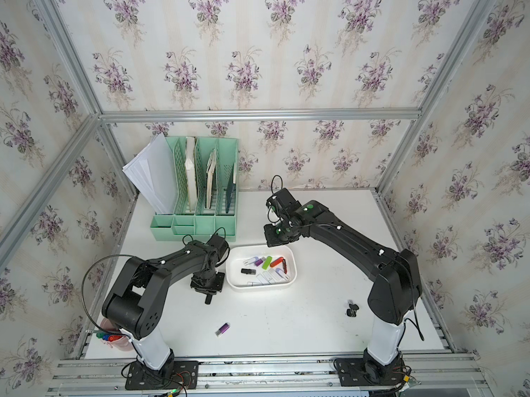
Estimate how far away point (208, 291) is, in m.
0.82
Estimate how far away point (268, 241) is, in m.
0.76
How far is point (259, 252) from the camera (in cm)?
101.5
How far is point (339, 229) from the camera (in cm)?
56.2
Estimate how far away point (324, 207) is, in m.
0.62
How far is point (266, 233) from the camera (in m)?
0.77
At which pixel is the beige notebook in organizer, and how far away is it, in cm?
(210, 183), 103.4 cm
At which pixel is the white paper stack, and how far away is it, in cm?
(159, 184), 99.4 cm
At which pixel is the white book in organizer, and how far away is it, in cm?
(192, 184), 101.1 cm
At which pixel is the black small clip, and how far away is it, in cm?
(350, 312), 86.1 cm
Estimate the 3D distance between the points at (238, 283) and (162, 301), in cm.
46.8
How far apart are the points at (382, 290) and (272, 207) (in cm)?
33.1
